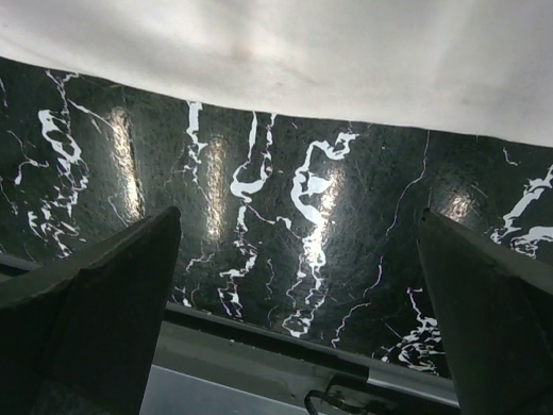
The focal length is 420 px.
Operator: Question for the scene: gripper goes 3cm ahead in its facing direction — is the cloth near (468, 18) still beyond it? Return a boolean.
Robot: True
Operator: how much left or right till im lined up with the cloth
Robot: 6.4cm to the right
